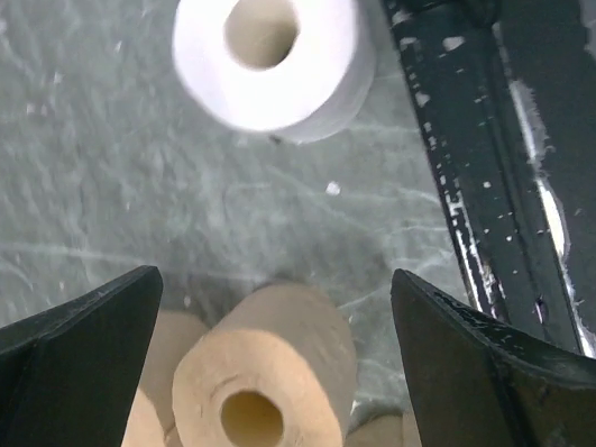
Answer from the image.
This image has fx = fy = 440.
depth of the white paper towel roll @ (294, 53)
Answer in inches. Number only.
9.1
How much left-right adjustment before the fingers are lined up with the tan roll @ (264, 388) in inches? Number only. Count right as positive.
-0.7
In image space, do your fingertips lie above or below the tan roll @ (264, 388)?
above
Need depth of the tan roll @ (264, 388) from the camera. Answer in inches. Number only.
10.0
